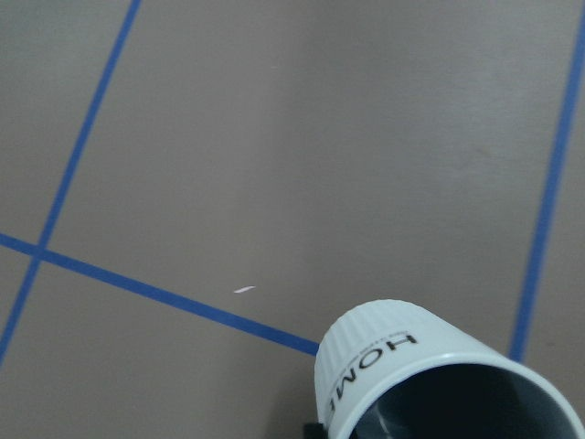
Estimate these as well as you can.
**Question:** How far would I have to move to get from the point at (40, 348) to the point at (259, 210) in a straight line? Measure in cm.
**Answer:** 21.7

**Question:** Next: the point at (345, 420) or the point at (259, 210), which is closer to the camera?
**Answer:** point at (345, 420)

**Question:** I'd like to know the distance between the point at (64, 352) and the point at (345, 420). Measure in cm.
**Answer:** 30.0

**Question:** Could you work out the distance between the point at (324, 322) and the point at (300, 128)? Measure in cm.
**Answer:** 16.0

**Question:** Need depth of the point at (300, 128) from the camera. Measure in cm.
**Answer:** 35.8

**Question:** How far off is the point at (40, 348) from whoever took this picture? Measure in cm.
**Answer:** 35.3

**Question:** Distance of the point at (324, 322) from the lens? Measure in cm.
**Answer:** 32.3

